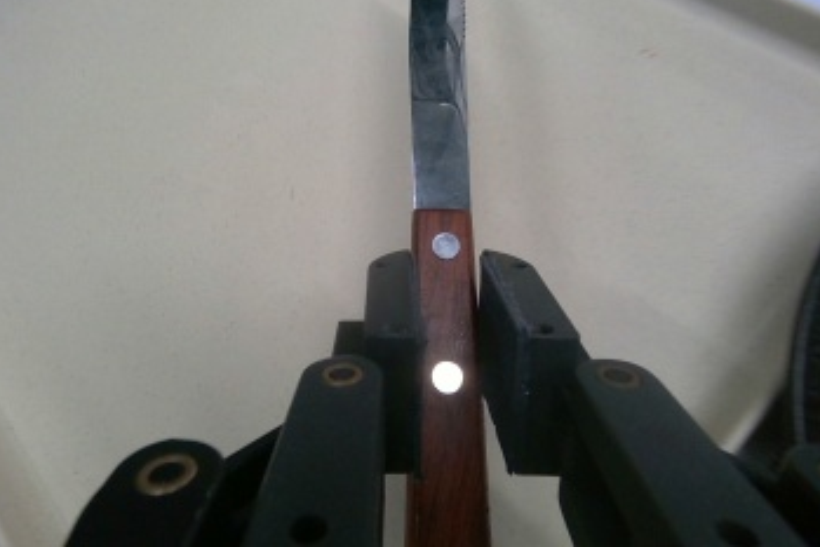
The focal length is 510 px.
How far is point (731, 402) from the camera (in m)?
0.127
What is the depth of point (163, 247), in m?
0.173
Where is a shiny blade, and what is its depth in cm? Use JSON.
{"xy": [442, 172], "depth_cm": 10.0}
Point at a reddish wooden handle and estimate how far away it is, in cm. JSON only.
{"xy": [445, 491], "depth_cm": 8.0}
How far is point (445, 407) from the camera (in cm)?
8.5
